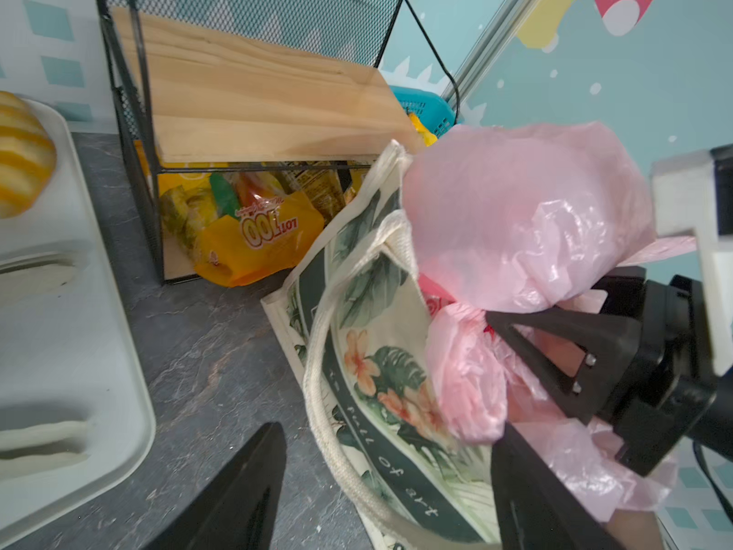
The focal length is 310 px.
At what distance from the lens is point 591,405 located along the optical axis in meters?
0.155

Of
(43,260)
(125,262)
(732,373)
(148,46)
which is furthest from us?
(125,262)

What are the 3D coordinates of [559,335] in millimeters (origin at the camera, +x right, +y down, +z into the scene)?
(105, 30, 160)

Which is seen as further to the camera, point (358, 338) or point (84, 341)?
point (84, 341)

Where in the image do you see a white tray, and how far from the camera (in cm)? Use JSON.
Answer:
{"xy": [60, 381], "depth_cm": 26.8}

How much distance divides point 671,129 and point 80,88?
2.484 ft

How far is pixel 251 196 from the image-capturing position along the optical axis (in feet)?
1.067

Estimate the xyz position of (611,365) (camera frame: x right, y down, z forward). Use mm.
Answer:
(120, 41, 143)

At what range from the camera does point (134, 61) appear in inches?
9.47

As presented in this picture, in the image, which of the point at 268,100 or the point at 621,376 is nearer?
the point at 621,376

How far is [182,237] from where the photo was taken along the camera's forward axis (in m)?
0.318

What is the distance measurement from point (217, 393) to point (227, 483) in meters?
0.276

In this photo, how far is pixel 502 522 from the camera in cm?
8.4

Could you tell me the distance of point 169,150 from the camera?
0.219m

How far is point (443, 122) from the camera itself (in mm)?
636

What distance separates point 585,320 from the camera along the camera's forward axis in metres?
0.154

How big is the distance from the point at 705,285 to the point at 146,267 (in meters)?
0.430

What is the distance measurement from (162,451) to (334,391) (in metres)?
0.168
